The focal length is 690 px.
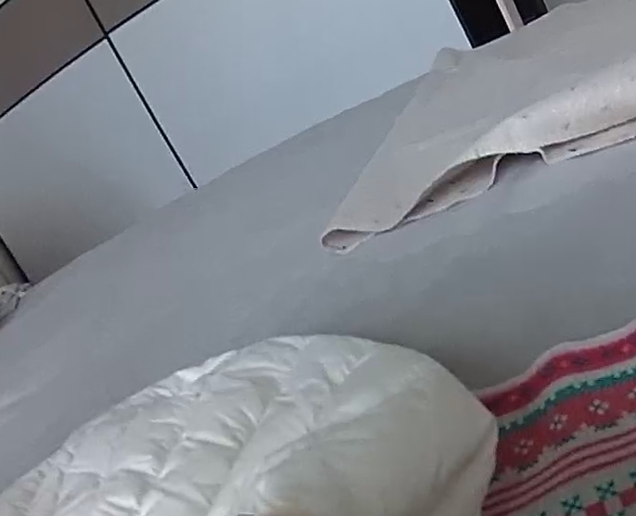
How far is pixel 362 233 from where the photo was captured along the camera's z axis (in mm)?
475

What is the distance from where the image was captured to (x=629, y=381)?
0.684 feet

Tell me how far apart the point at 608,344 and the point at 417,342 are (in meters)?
0.097

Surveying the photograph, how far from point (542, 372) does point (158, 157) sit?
185.5 centimetres

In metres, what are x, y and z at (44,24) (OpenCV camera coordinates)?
(-0.823, -0.714, 1.862)

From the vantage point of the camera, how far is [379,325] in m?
0.342

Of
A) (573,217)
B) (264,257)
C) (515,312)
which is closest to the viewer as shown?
(515,312)

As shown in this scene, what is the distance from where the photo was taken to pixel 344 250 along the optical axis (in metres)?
0.472

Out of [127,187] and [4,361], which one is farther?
[127,187]

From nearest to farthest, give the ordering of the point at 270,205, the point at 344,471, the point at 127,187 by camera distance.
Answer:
1. the point at 344,471
2. the point at 270,205
3. the point at 127,187

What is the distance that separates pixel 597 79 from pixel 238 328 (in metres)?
0.286

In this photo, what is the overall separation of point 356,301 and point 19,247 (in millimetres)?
2072

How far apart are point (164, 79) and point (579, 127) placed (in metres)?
1.642

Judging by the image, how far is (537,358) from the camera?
0.248 meters

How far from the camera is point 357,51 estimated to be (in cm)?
176.9

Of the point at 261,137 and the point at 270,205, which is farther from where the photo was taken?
the point at 261,137

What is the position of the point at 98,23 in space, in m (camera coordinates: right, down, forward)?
(-0.638, -0.686, 1.839)

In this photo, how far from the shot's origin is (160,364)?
1.555 feet

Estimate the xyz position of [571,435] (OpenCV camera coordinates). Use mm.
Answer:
(79, 55, 200)

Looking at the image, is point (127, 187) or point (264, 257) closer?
point (264, 257)

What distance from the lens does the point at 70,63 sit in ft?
6.227

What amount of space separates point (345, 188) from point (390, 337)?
32.3 centimetres

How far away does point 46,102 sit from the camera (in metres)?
1.962
